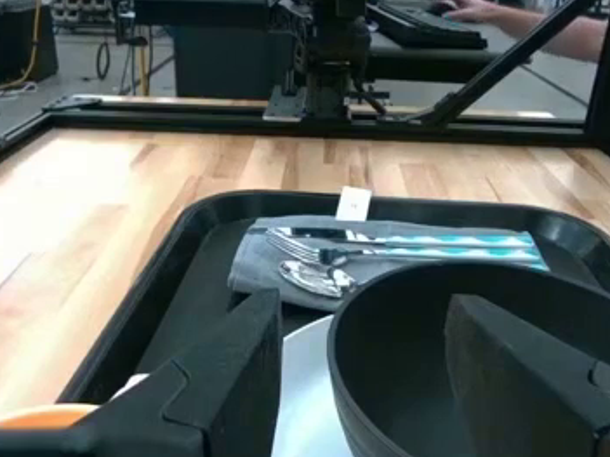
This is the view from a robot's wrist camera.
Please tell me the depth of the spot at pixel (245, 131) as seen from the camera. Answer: 29.8 in.
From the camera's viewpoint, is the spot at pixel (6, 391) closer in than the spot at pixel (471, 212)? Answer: Yes.
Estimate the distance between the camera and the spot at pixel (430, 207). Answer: 21.1 in.
